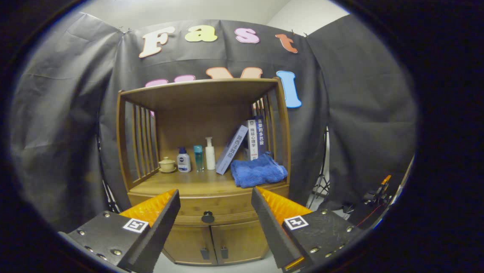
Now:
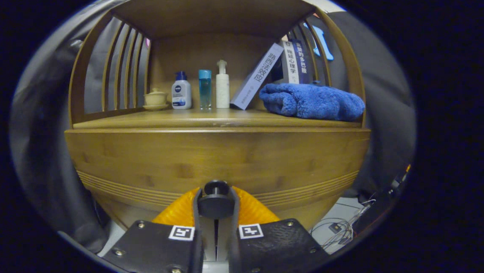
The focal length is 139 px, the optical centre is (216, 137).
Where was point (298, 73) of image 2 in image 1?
[257, 146]
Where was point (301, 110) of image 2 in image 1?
[241, 185]
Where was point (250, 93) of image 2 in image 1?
[225, 165]
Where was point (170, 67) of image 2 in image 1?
[172, 136]
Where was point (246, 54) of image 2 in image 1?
[225, 125]
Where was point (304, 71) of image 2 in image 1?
[261, 143]
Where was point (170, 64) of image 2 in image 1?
[172, 134]
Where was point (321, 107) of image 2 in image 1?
[252, 183]
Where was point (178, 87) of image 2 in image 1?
[181, 158]
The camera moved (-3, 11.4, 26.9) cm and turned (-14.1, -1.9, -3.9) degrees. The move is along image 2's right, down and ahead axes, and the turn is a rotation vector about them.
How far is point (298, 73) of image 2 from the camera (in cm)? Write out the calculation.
Same point in image 1: (257, 146)
Lens distortion: too large to triangulate
Depth ≈ 29.4 cm
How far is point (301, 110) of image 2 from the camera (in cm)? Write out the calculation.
Same point in image 1: (241, 185)
Lens distortion: too large to triangulate
Depth ≈ 15.9 cm
